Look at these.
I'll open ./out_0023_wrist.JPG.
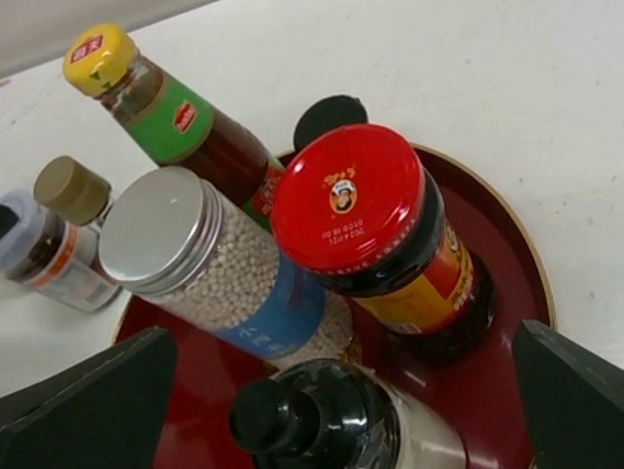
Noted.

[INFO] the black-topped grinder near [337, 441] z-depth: 0.211 meters
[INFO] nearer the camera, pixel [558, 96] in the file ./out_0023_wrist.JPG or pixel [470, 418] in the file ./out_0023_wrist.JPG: Pixel [470, 418] in the file ./out_0023_wrist.JPG
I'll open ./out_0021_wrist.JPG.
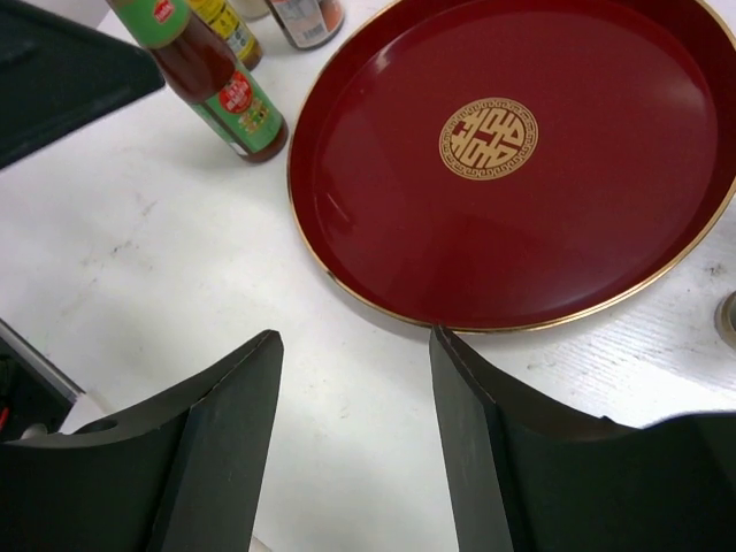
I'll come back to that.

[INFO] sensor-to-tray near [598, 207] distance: 0.284 meters
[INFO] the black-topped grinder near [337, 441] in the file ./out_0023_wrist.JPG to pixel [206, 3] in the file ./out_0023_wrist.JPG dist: 0.554 meters
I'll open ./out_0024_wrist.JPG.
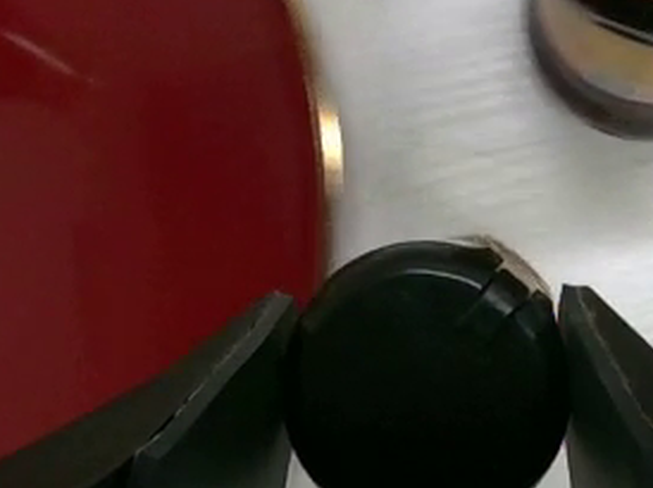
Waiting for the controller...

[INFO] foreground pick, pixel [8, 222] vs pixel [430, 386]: Pixel [430, 386]
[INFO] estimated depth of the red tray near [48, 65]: 0.285 meters
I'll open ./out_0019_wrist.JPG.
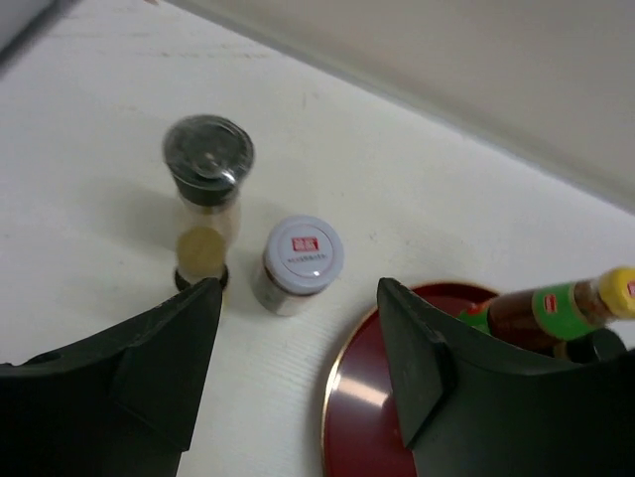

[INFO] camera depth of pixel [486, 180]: 0.514 meters
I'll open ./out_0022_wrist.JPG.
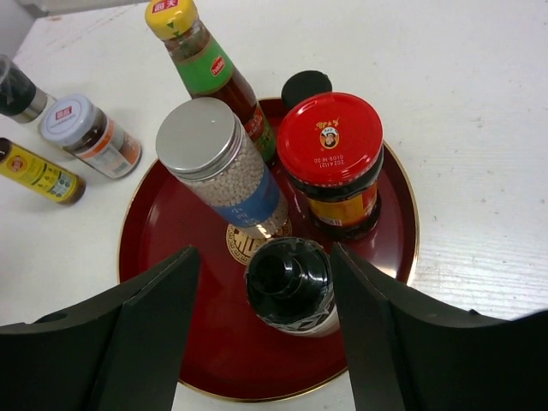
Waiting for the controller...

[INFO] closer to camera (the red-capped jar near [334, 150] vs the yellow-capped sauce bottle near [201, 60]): The red-capped jar
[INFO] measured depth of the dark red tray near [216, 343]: 0.315 meters
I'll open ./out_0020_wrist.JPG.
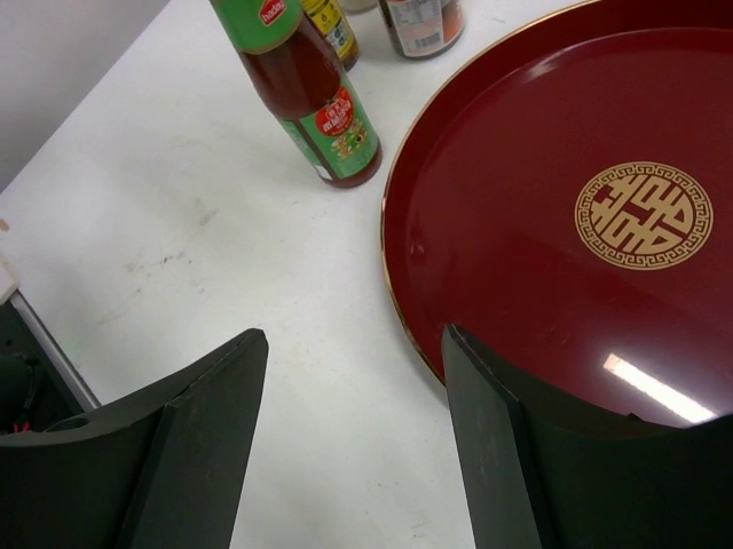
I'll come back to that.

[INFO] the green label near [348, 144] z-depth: 0.299 meters
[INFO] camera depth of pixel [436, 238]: 0.296 meters
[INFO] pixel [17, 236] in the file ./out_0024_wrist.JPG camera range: 0.284 meters
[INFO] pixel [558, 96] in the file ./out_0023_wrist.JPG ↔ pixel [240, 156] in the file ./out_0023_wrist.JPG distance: 0.204 meters
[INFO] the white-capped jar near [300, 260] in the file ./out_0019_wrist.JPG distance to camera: 0.295 meters
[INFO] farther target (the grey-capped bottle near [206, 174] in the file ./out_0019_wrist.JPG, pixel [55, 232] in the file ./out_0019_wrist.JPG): Pixel [55, 232] in the file ./out_0019_wrist.JPG
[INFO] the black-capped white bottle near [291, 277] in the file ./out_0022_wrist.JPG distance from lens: 0.176 meters
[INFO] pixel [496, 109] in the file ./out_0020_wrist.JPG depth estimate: 0.317 meters
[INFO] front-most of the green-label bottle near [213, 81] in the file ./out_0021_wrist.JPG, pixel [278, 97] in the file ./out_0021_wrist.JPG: The green-label bottle near [213, 81] in the file ./out_0021_wrist.JPG
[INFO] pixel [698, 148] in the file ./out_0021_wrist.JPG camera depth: 0.275 meters
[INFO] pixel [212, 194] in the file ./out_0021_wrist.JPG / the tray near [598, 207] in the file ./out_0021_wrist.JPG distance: 0.314 meters
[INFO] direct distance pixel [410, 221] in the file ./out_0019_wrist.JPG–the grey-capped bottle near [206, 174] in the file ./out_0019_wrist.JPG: 0.270 meters
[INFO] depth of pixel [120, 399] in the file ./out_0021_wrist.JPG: 0.365 meters
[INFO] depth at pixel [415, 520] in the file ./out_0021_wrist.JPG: 0.262 meters
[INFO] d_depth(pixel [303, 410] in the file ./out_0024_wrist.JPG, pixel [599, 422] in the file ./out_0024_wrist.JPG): 0.023 meters
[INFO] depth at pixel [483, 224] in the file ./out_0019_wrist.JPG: 0.483 meters
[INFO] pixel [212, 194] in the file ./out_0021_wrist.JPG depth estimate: 0.408 meters
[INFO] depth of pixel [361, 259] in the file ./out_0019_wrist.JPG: 0.418 meters
